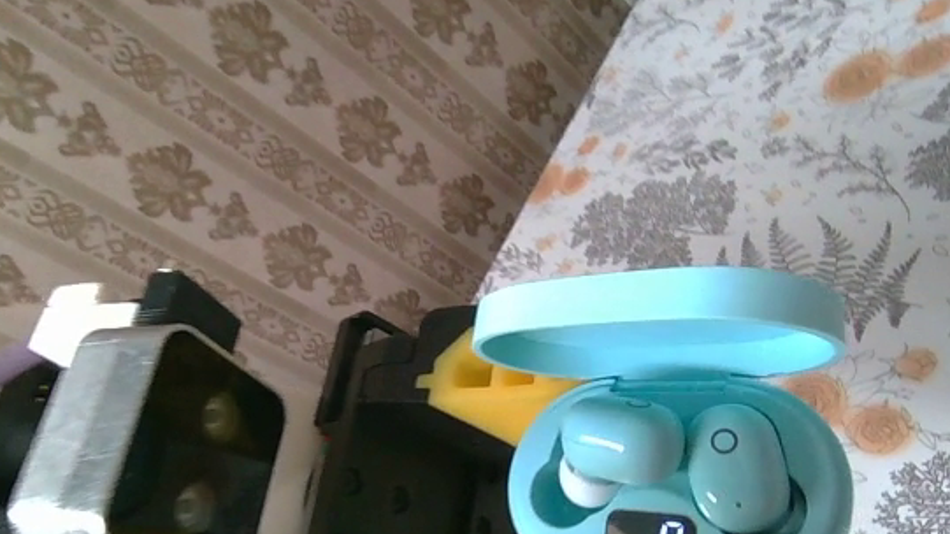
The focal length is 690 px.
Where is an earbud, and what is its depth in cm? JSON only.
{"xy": [617, 440], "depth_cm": 11.5}
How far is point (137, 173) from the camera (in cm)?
58.4
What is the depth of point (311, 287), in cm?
68.9
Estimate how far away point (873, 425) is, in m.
0.367
